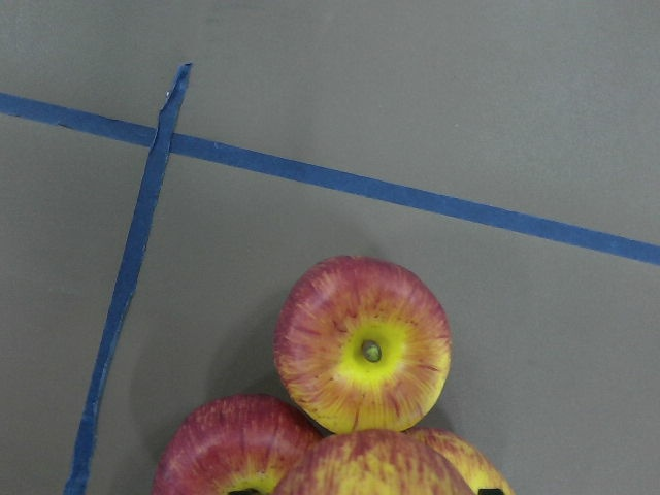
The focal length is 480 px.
Estimate the distance between the camera and the surface at (109, 81). I need it in inches. Answer: 9.2 inches
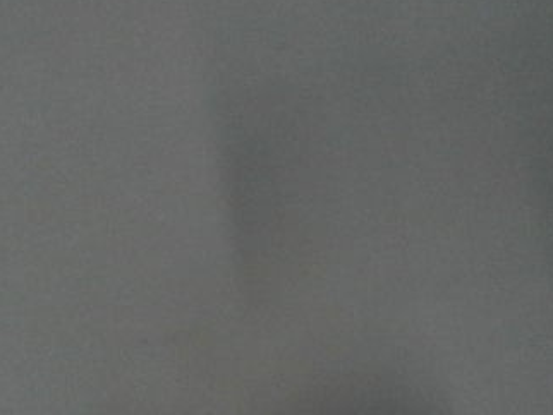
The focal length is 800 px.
Estimate the distance between the camera and the surface at (79, 331). I need it in inches. Answer: 9.5 inches
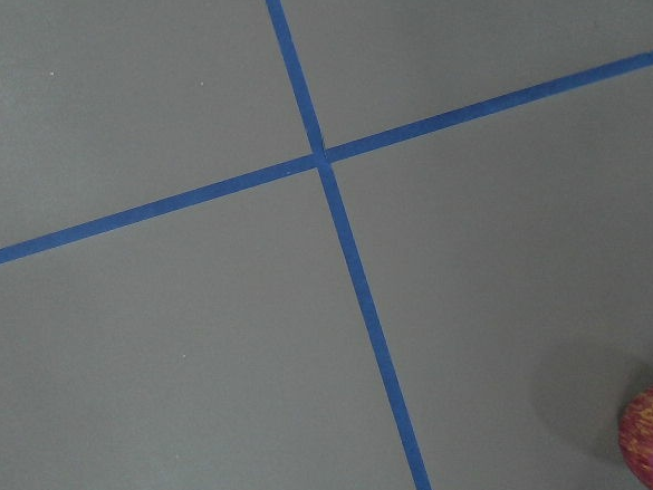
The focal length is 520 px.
Estimate the distance between the camera and the surface at (190, 477). I need it in inches. Answer: 14.1 inches
